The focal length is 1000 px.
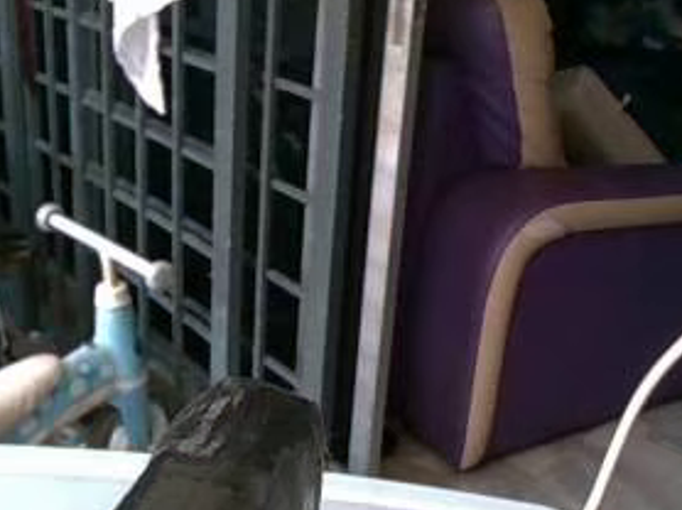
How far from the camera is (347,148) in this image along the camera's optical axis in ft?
4.334

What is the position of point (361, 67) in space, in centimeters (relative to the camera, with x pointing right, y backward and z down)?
(3.0, -135.8, -24.7)

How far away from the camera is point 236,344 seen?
1.498 m

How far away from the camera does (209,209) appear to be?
1575 mm

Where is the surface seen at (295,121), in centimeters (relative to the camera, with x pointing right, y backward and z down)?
(-6.1, -141.5, -18.2)

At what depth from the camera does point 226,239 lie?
1.452 meters

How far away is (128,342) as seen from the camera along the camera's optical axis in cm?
154.2

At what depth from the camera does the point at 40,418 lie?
1.453 metres

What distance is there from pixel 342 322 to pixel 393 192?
0.218 metres

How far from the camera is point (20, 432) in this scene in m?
1.430

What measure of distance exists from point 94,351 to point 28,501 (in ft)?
3.216

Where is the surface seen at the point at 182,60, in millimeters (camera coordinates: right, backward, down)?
(-226, -1507, -278)

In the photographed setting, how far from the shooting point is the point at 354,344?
58.82 inches

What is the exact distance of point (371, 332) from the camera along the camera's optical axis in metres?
1.467

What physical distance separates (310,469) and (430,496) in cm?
47.3
